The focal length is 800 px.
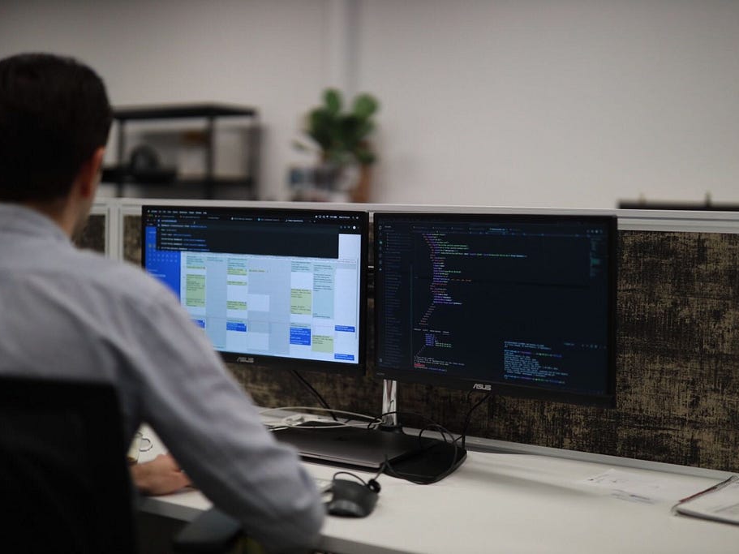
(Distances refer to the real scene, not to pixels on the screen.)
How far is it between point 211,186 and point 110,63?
59.0 inches

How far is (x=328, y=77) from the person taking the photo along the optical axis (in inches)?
194

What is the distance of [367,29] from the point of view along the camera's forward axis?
493 cm

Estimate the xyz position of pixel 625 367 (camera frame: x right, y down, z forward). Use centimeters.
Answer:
(44, 16, 139)

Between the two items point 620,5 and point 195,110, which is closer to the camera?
point 620,5

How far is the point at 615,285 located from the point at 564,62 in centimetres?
342

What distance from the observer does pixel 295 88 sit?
17.0ft

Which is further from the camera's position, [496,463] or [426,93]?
[426,93]

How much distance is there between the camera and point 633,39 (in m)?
4.15

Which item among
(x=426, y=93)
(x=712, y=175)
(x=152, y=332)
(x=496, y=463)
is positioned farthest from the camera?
(x=426, y=93)

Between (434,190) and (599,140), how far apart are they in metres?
1.02

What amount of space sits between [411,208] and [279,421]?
20.3 inches

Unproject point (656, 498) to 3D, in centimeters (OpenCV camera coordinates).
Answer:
(44, 34, 123)

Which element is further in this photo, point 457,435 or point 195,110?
point 195,110

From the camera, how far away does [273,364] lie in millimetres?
1507

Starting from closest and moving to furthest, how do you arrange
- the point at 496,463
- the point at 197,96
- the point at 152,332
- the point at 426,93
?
the point at 152,332 < the point at 496,463 < the point at 426,93 < the point at 197,96

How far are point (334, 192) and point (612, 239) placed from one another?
3653 millimetres

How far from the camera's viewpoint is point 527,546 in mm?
1045

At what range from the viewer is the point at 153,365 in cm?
79

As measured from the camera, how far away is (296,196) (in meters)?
4.92

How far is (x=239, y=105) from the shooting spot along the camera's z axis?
215 inches

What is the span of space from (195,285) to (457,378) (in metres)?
0.55

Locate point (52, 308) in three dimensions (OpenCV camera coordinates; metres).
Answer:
(-0.31, 0.03, 0.77)
